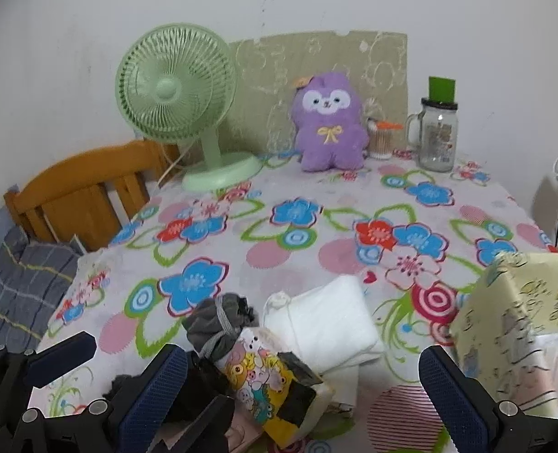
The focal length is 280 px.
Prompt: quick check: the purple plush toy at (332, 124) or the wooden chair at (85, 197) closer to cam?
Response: the purple plush toy

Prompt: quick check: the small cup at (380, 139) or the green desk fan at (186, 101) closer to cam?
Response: the green desk fan

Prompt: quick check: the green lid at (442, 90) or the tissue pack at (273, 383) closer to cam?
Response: the tissue pack

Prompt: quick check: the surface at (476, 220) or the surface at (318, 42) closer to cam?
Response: the surface at (476, 220)

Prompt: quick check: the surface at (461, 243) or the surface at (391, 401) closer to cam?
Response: the surface at (391, 401)

